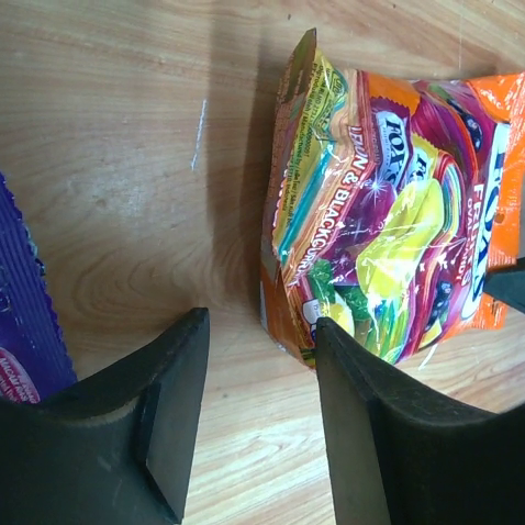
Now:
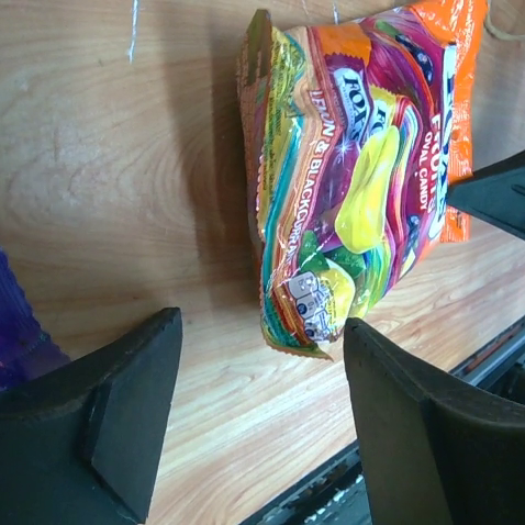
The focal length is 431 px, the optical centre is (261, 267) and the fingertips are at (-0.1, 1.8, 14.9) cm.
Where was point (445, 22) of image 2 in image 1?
[500, 100]
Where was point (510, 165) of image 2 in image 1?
out of view
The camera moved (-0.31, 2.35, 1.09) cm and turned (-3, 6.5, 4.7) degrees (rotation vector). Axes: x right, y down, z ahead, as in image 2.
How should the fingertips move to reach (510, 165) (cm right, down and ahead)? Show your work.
In image 1: out of view, so can't triangulate
Depth ~ 24.0 cm
Right of the camera ~ 14.1 cm
Down from the camera ~ -5.8 cm
Offset = (right, down, depth) - fingertips = (14.1, -5.8, 24.0) - (-0.1, 1.8, 14.9) = (14.2, -7.6, 9.1) cm
Between the fingers? no
